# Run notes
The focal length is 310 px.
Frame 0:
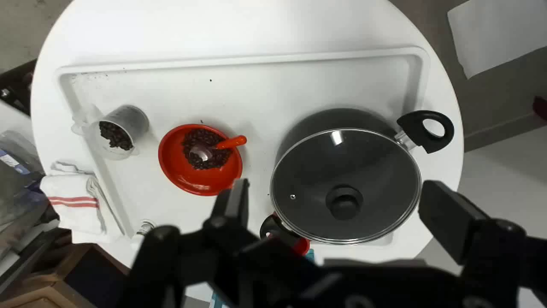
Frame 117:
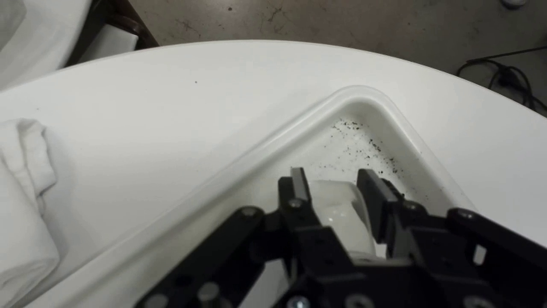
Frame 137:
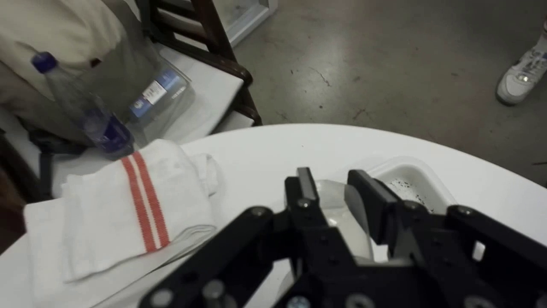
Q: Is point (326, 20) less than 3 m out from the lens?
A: yes
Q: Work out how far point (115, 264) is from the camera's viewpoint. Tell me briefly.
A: The depth of point (115, 264) is 0.330 m.
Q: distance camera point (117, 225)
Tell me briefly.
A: The range from the camera to point (117, 225) is 0.348 m.
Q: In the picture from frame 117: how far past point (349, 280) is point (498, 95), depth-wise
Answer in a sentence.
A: How much farther point (498, 95) is than point (349, 280) from the camera: 0.191 m.
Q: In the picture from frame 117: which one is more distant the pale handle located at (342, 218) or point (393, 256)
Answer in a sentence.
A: As for the pale handle located at (342, 218) and point (393, 256), the farther away is the pale handle located at (342, 218).
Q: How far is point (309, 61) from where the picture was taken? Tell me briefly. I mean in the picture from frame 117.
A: The camera is separated from point (309, 61) by 0.264 m.
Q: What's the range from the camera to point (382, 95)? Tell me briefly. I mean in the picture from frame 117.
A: The depth at point (382, 95) is 0.228 m.
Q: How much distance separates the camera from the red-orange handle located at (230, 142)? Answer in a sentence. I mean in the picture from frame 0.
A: The camera is separated from the red-orange handle located at (230, 142) by 0.556 m.
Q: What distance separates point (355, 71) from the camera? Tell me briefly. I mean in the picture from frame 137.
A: Point (355, 71) has a depth from the camera of 1.448 m.
